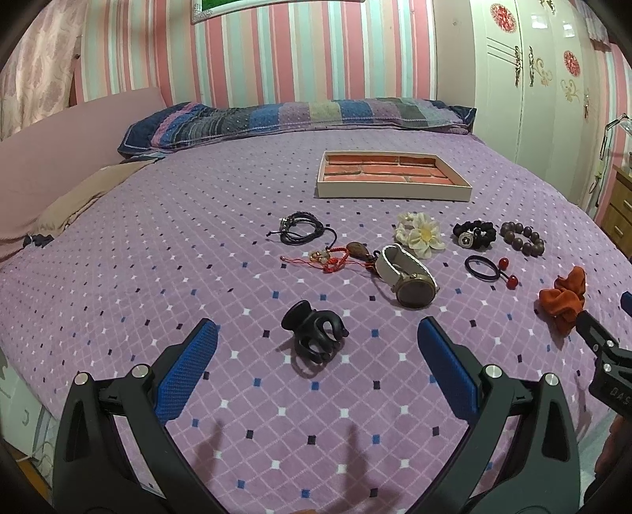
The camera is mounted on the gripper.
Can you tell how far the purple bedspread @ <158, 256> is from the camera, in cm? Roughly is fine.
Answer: Close to 34 cm.
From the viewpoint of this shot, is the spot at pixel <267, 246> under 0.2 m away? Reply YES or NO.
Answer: NO
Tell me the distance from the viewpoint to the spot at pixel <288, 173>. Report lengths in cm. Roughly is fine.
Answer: It's 60 cm away.
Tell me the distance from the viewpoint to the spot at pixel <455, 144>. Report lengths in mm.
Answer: Somewhere near 891 mm.
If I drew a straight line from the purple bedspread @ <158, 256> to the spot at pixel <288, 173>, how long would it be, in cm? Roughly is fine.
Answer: My estimate is 38 cm.
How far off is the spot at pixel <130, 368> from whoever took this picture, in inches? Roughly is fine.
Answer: It's 7 in away.
